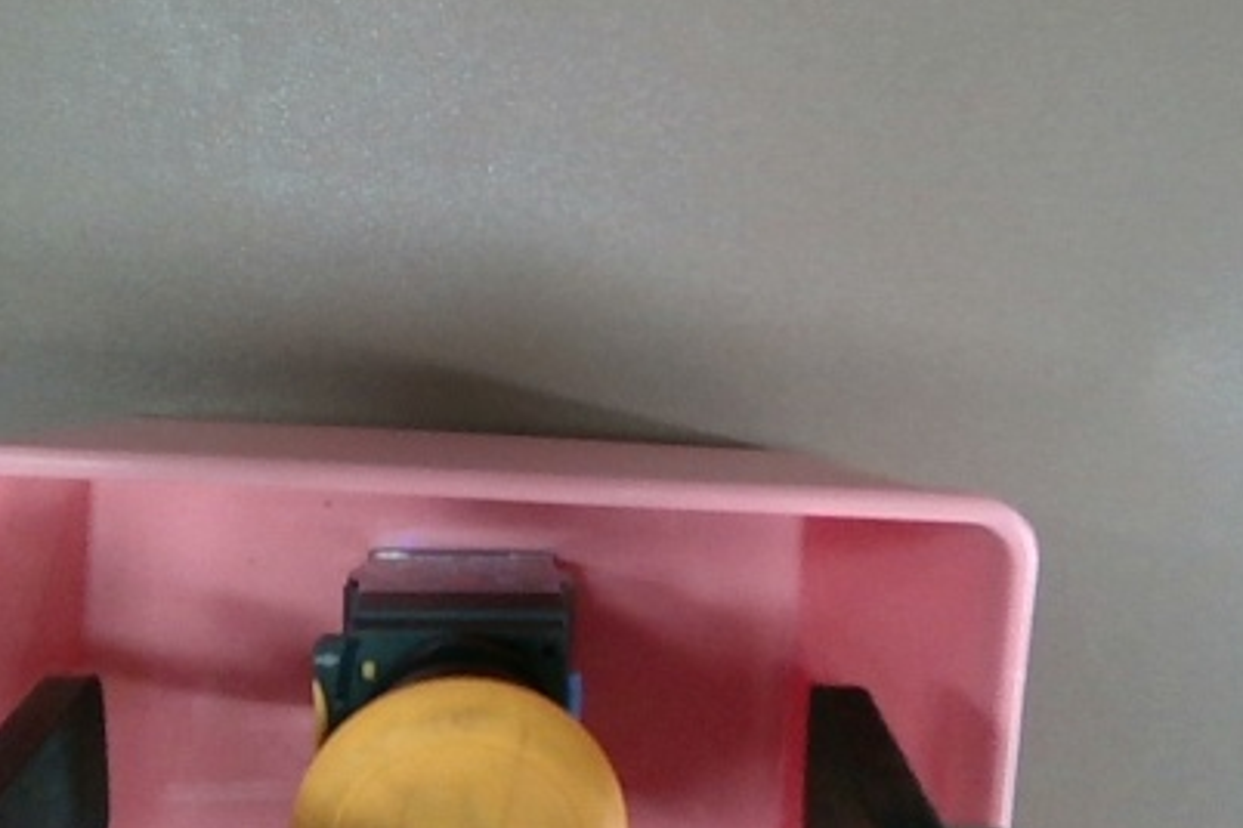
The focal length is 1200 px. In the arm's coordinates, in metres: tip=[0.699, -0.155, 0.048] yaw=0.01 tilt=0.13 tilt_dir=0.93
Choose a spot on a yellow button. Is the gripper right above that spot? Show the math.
Yellow button: at (459, 823)
Spot straight below the gripper: (467, 715)
Gap right in the picture ≈ -0.002 m
Gap up in the picture ≈ 0.000 m
Picture right, in the arm's axes = (cos(yaw), sin(yaw)) = (cos(0.01), sin(0.01)) = (1.000, 0.010)
Picture up, in the arm's axes = (-sin(yaw), cos(yaw)) = (-0.010, 1.000)
Move = gap right × picture right + gap up × picture up = -0.002 × (1.000, 0.010) + 0.000 × (-0.010, 1.000) = (-0.002, 0.000) m
New position = tip + move = (0.699, -0.155) + (-0.002, 0.000) = (0.697, -0.155) m
Length of the move = √((-0.002)² + 0.000²) = 0.002 m
Lined up (within 0.02 m)? 0.002 < 0.02, so yes
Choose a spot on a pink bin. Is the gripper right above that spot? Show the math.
Pink bin: at (156, 554)
Spot straight below the gripper: (467, 715)
Gap right in the picture ≈ -0.053 m
Gap up in the picture ≈ 0.012 m
Picture right, in the arm's axes = (cos(yaw), sin(yaw)) = (cos(0.01), sin(0.01)) = (1.000, 0.010)
Picture up, in the arm's axes = (-sin(yaw), cos(yaw)) = (-0.010, 1.000)
Move = gap right × picture right + gap up × picture up = -0.053 × (1.000, 0.010) + 0.012 × (-0.010, 1.000) = (-0.053, 0.011) m
New position = tip + move = (0.699, -0.155) + (-0.053, 0.011) = (0.646, -0.144) m
Length of the move = √((-0.053)² + 0.011²) = 0.054 m
Lined up (within 0.02 m)? 0.054 ≥ 0.02, so no
